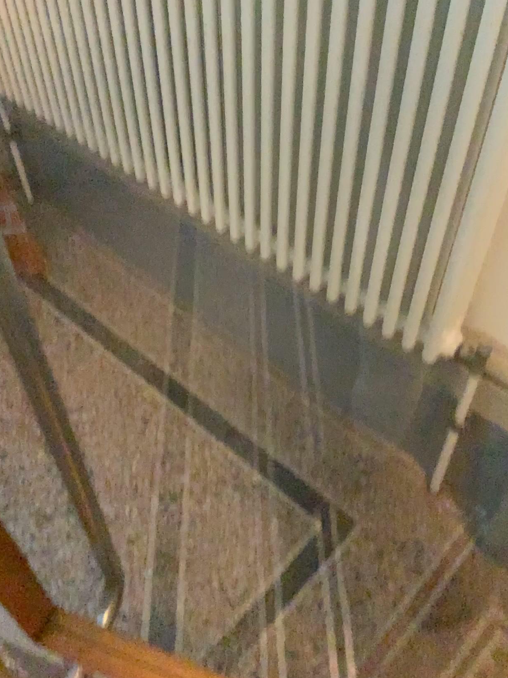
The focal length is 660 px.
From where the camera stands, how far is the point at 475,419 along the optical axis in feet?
4.29

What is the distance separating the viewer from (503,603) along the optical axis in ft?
4.36

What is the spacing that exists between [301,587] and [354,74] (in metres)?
0.99

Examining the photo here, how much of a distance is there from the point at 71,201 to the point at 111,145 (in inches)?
22.2

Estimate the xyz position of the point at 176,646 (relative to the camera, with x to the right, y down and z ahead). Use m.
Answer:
(-0.15, 0.60, 1.30)

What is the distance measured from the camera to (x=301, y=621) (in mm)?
1330

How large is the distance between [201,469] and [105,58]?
0.94 m

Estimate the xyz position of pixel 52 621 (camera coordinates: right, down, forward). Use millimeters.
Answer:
(-270, 379, 899)

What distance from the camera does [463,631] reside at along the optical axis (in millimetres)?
1307

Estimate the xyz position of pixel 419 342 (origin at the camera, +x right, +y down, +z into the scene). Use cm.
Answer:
(29, 0, 115)

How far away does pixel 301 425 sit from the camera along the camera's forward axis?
1.63 m

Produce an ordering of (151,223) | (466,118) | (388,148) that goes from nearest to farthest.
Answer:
(466,118) → (388,148) → (151,223)

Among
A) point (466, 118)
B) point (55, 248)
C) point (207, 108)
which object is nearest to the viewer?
point (466, 118)

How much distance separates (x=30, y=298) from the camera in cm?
192

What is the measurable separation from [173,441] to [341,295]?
0.60 meters

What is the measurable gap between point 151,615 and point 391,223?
92 centimetres

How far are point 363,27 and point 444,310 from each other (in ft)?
1.53

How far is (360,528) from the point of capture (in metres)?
1.46

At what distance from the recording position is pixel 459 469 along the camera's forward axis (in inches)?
58.7

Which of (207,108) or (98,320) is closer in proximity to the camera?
(207,108)

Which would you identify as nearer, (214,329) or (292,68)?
(292,68)

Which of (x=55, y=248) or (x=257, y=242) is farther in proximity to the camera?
(x=55, y=248)

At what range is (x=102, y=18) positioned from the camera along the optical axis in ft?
4.39
